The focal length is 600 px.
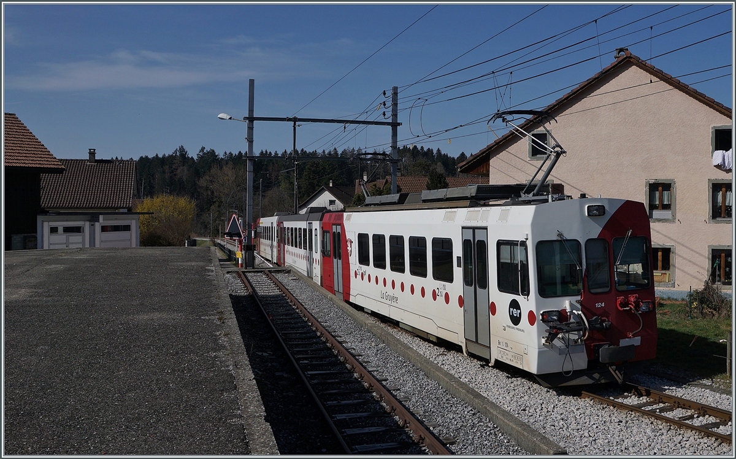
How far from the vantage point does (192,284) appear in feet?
53.7

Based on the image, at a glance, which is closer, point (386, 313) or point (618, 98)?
point (386, 313)

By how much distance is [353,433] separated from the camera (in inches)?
273

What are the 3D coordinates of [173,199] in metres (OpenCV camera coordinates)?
(-17.61, -2.75, 54.84)

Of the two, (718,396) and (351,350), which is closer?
(718,396)

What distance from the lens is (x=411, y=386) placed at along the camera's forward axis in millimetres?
8719

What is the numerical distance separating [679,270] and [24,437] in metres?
19.2

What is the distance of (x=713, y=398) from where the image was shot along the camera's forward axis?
7.94m

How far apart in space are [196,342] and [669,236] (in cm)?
1614

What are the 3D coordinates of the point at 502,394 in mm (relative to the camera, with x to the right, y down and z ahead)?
(1820, 2226, 8172)

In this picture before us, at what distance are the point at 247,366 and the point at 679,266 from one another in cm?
1632

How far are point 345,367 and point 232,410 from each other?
3.99 meters

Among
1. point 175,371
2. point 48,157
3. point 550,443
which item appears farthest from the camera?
point 48,157

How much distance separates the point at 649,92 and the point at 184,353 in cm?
1738

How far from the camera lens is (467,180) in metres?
58.4

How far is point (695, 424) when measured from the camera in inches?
272

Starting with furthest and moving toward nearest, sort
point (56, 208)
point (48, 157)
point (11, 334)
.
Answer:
point (56, 208)
point (48, 157)
point (11, 334)

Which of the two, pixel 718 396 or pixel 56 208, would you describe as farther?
pixel 56 208

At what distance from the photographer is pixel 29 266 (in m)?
20.9

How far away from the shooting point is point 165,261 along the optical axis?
22875mm

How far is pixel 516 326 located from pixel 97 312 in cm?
823

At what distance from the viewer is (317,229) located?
20062 millimetres

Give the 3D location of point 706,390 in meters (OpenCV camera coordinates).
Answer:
(4.63, 2.21, 8.28)
